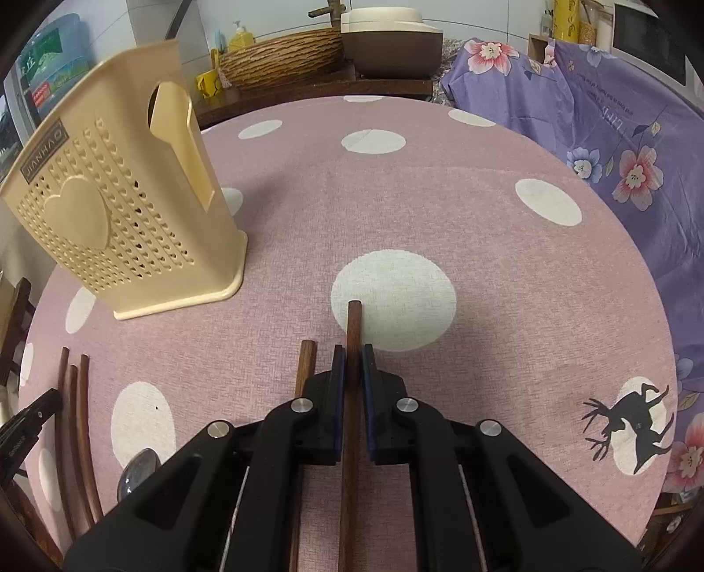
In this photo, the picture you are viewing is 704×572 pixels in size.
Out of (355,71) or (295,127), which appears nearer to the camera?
(295,127)

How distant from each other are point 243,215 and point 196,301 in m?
0.09

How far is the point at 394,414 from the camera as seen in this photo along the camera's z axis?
71mm

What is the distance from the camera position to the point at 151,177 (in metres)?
0.09

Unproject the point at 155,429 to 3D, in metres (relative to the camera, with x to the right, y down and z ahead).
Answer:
(-0.120, 0.088, 0.114)

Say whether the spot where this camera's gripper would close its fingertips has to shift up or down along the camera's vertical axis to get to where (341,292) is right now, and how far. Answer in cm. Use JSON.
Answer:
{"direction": "up", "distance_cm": 3.2}

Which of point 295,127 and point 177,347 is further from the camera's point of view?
point 295,127

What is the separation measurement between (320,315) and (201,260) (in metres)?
0.08

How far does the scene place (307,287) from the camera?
0.539 feet

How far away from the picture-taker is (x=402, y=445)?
62 millimetres

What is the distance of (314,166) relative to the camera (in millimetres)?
251

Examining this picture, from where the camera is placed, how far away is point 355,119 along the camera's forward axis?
0.32 meters

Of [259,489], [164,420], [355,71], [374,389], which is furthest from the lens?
[355,71]

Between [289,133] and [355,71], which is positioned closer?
[289,133]

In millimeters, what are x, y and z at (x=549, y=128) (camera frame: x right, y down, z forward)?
(468, -370, 431)

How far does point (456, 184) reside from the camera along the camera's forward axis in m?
0.21

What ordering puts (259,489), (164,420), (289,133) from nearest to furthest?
(259,489)
(164,420)
(289,133)

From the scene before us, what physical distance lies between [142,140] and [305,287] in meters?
0.12

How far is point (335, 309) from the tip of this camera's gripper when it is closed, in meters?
0.03

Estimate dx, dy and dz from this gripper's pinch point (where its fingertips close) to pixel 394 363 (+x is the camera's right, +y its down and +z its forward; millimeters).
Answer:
(20, 3, 2)

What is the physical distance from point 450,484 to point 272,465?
4.0 cm

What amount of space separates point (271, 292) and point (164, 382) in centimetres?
9.4

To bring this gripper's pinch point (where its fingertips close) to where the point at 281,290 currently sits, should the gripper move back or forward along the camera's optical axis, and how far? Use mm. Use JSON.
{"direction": "forward", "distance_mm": 36}

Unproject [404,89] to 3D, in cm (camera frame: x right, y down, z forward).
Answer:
(12.0, -45.1, 50.0)

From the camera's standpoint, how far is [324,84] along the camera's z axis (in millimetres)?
504

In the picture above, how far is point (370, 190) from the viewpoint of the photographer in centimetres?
21.6

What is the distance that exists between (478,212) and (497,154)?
0.400 ft
